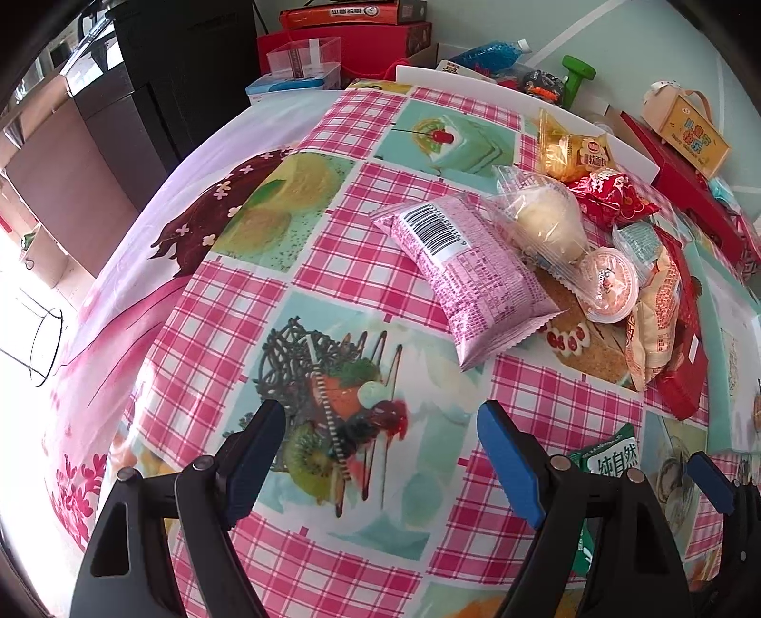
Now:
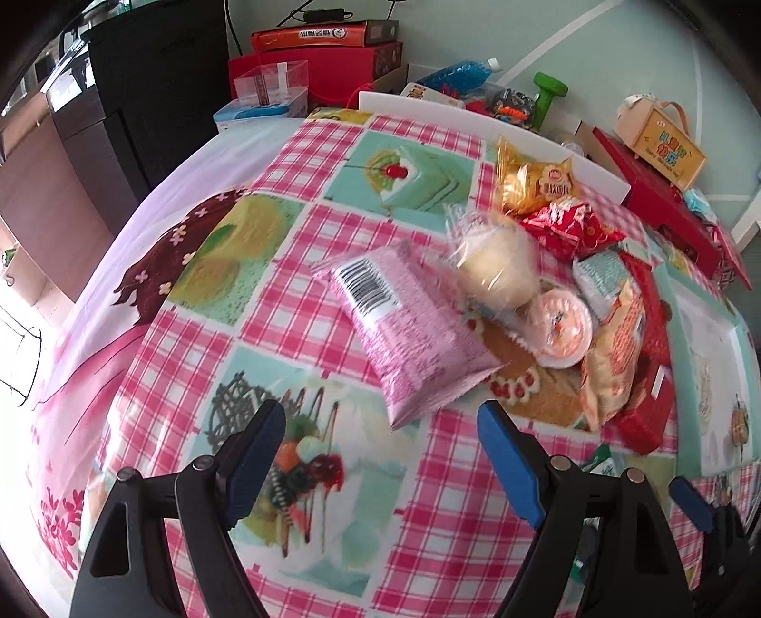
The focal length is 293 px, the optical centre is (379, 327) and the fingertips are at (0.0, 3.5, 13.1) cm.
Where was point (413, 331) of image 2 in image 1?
[483, 269]
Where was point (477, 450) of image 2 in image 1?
[537, 399]
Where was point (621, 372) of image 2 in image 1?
[666, 327]
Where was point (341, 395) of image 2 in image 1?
[404, 338]
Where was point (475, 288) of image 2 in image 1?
[531, 240]
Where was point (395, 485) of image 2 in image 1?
[460, 432]
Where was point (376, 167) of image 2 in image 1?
[423, 132]
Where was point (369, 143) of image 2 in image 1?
[413, 110]
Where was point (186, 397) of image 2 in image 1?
[233, 345]
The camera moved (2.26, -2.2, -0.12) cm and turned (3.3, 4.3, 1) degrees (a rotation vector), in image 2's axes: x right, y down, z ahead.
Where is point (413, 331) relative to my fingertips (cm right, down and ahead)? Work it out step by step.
In image 1: (483, 269)
Lens distortion: small
With the camera's turn undone = (483, 269) rotated by (-3.3, -4.3, -1) degrees = (457, 286)
Parallax in y = 286 - 331 = -45 px
Pixels from centre = 286 - 327 = -41 px
Depth = (focal length * move down - pixels from centre * move ahead) / parallax = (293 * (-2.2) - (-41) * (-0.12)) / (-45) = (-644.6 - 4.92) / (-45) = -649.52 / (-45) = 14.4 cm
Right of the camera = (x - centre x) * depth / focal length = (413 - 379) * 14.4 / 293 = 1.7 cm
Down from the camera = (y - centre y) * depth / focal length = (331 - 327) * 14.4 / 293 = 0.2 cm
Offset = (right, down, depth) - fingertips = (1.7, 0.2, 14.4) - (0.0, 3.5, 13.1) = (1.7, -3.3, 1.3) cm
Between the fingers? no
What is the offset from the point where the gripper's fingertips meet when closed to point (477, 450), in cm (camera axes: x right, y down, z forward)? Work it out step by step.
In image 1: (537, 399)
Lens distortion: too large to triangulate
Estimated depth ≈ 14.4 cm
Right of the camera ≈ 5.4 cm
Down from the camera ≈ 6.8 cm
Offset = (right, down, depth) - fingertips = (5.4, 6.8, 14.4) - (0.0, 3.5, 13.1) = (5.4, 3.3, 1.3) cm
Between the fingers? no
